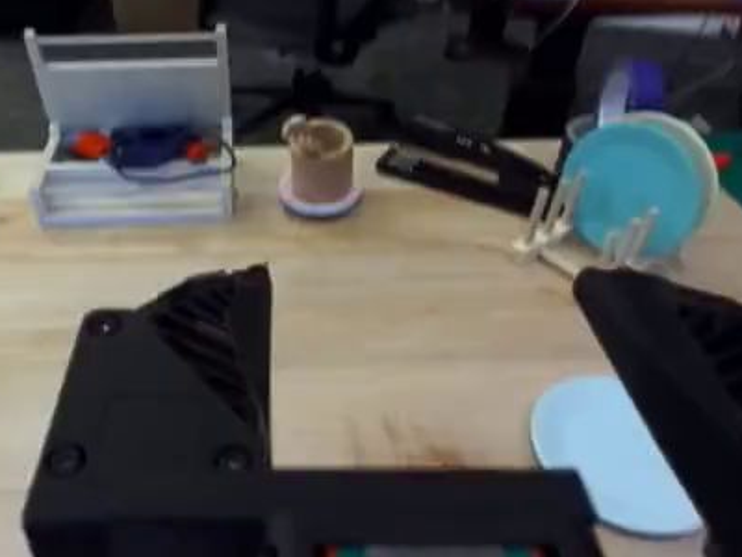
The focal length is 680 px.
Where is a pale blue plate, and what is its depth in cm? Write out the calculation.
Location: (637, 166)
Edges: (620, 124), (651, 256)
Apparent span = √((651 - 620)² + (256 - 124)²) = 136 px
Actual span ≈ 10.9 cm
Depth = focal length × actual span / apparent span = 680 × 10.9 / 136 = 54.5 cm
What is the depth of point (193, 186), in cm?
64.4
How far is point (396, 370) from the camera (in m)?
0.496
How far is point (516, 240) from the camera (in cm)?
58.8
